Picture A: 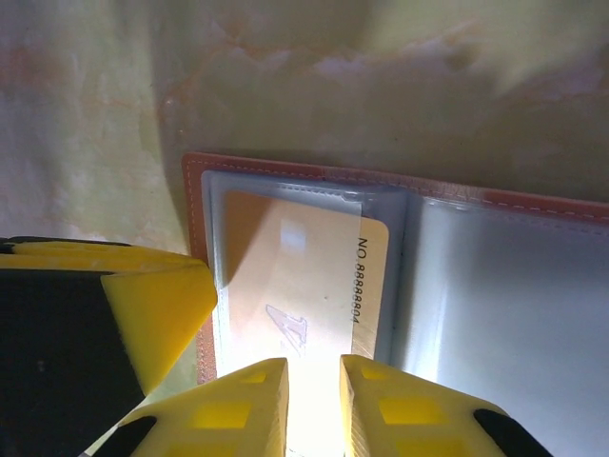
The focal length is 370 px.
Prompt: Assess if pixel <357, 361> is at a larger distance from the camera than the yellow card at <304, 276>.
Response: no

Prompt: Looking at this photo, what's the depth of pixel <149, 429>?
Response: 6.0 centimetres

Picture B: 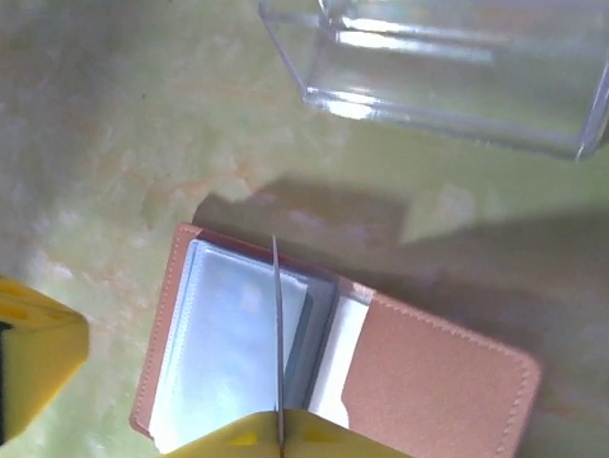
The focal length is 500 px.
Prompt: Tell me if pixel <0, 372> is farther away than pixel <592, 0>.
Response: no

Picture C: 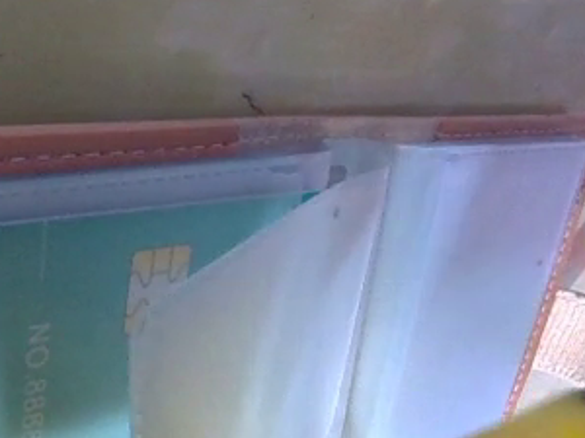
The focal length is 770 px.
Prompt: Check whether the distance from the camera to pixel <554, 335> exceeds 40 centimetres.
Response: no

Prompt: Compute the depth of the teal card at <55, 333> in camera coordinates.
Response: 8.5 centimetres

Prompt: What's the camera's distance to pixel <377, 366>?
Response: 13.6 centimetres

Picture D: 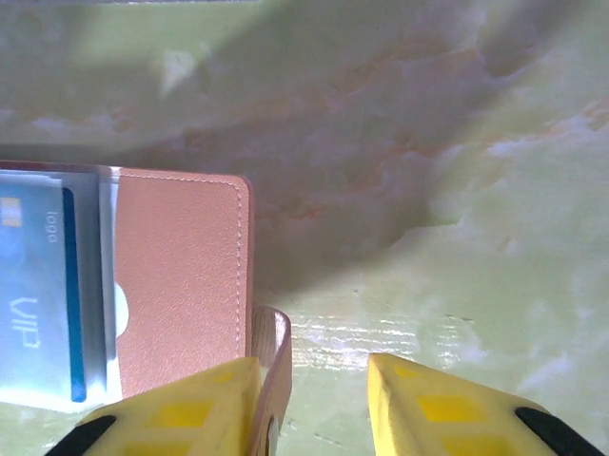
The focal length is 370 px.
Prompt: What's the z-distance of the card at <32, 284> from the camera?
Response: 14.2 centimetres

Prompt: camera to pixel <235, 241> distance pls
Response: 13.1 centimetres

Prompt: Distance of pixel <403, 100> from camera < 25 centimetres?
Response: yes

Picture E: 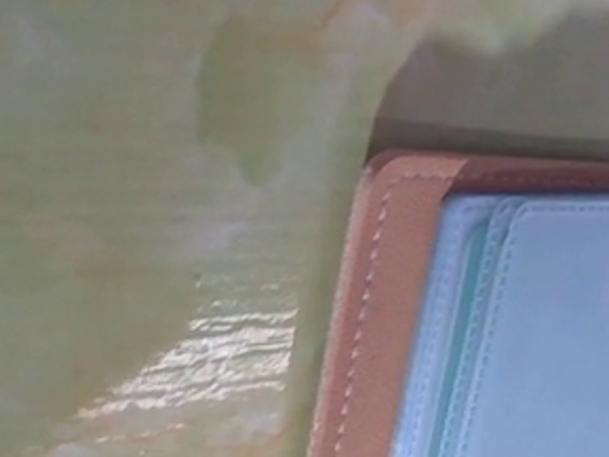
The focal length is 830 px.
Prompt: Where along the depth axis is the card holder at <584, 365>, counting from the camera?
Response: 13.5 centimetres

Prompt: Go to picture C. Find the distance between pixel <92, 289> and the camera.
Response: 8.7 centimetres

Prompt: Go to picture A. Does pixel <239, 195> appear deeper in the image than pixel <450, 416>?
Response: yes

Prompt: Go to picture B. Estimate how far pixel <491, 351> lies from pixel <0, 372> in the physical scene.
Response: 15.2 centimetres

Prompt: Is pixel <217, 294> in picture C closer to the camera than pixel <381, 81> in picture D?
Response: yes

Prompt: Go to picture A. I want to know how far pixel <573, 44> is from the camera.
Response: 7.3 centimetres

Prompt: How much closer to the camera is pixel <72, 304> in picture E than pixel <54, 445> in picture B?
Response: 16.9 centimetres

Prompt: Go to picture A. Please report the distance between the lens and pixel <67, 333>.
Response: 9.0 centimetres

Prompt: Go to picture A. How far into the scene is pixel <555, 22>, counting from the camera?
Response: 7.3 centimetres

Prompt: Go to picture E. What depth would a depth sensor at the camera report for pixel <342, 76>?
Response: 10.7 centimetres

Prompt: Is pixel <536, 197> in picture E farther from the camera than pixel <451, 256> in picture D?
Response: no

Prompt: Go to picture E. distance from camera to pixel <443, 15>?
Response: 11.2 centimetres

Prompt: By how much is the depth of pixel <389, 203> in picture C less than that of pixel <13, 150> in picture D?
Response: 2.5 centimetres

